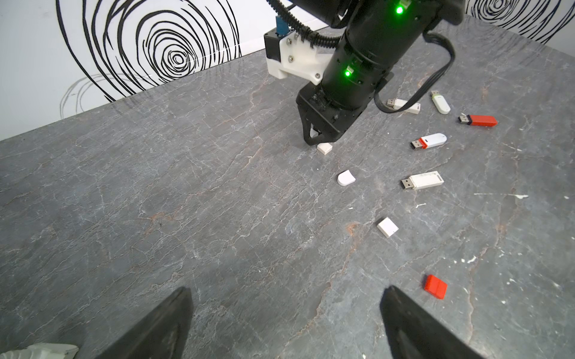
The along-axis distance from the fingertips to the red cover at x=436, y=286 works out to 3.1 inches.
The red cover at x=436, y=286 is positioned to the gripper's right.
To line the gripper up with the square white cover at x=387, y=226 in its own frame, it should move 4.9 inches to the right and 2.7 inches down.
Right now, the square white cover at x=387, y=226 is 7.7 inches from the gripper tips.
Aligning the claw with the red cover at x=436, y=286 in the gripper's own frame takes 6.3 inches to the right and 3.9 inches down.
